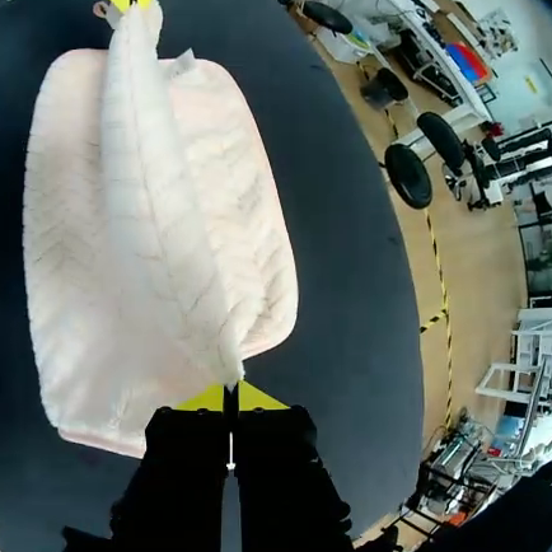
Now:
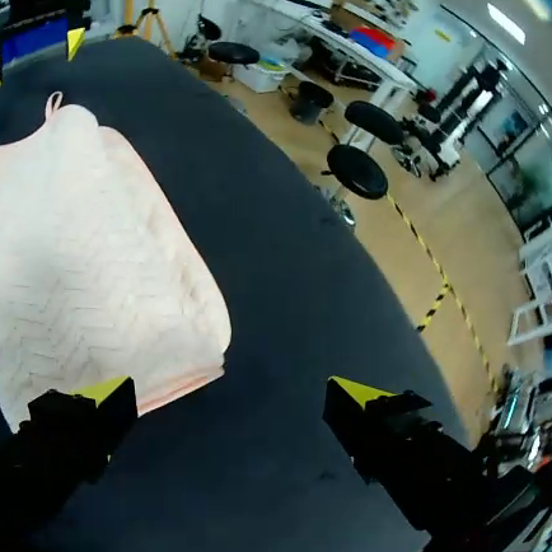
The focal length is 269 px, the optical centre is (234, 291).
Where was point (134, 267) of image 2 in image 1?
[229, 234]
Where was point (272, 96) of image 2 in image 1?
[349, 68]
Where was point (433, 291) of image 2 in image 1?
[431, 311]
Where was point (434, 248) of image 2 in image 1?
[446, 272]
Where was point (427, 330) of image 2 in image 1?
hidden
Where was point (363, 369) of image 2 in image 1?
[377, 379]
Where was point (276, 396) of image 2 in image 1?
[312, 383]
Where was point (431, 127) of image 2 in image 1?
[488, 161]
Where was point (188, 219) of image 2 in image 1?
[285, 197]
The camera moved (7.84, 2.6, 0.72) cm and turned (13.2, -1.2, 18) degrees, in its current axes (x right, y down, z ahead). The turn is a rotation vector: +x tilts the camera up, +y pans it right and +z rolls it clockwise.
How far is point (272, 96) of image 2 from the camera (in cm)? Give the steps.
In image 1: (349, 68)
Lens distortion: too large to triangulate
Estimated depth ≈ 159.3 cm
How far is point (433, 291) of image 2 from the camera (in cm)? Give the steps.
In image 1: (431, 311)
Lens distortion: too large to triangulate
Estimated depth ≈ 125.9 cm
